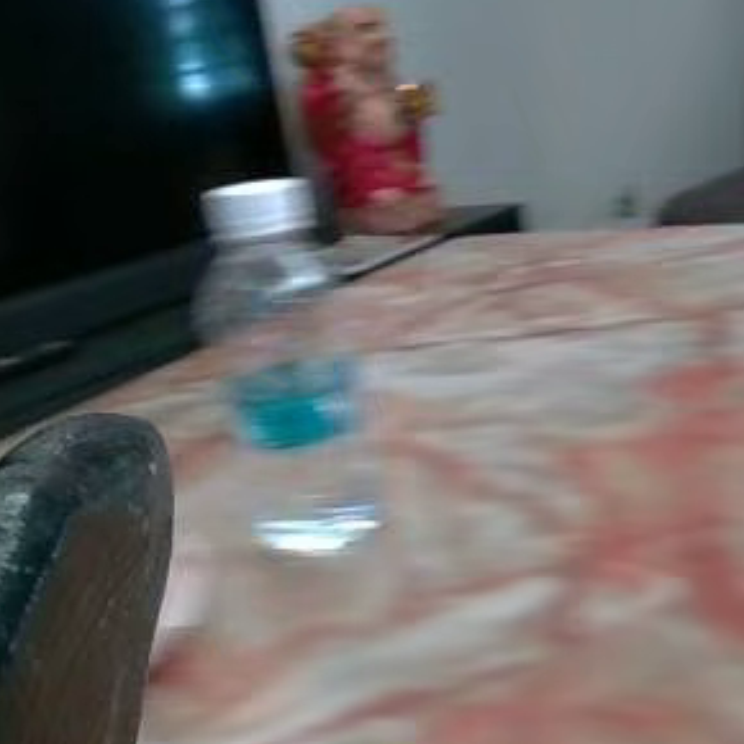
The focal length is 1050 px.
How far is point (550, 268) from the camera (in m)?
0.824
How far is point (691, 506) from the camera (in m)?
0.399
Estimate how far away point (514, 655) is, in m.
0.324
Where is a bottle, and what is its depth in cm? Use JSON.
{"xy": [265, 293], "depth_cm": 37.6}
